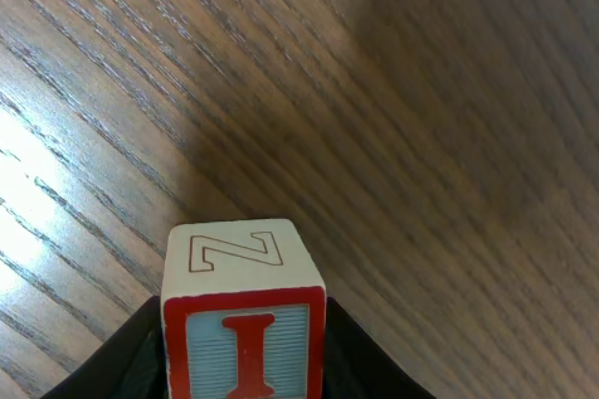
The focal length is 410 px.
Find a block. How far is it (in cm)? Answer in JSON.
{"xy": [242, 297], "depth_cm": 7.3}
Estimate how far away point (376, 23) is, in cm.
9.2
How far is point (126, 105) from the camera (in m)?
0.09
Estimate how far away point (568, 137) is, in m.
0.11
